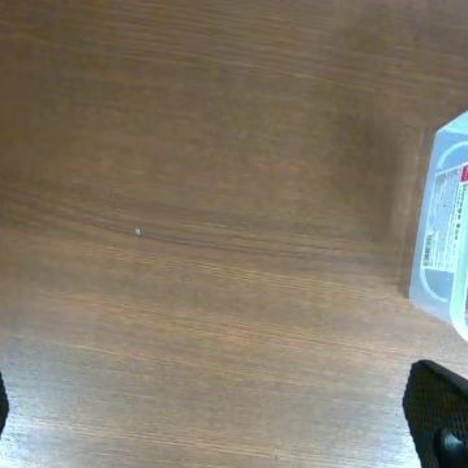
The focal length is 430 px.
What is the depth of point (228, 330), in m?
0.387
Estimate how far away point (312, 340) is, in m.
0.384
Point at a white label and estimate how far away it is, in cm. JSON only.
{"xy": [443, 230], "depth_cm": 31.7}
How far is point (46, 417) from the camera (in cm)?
39.1
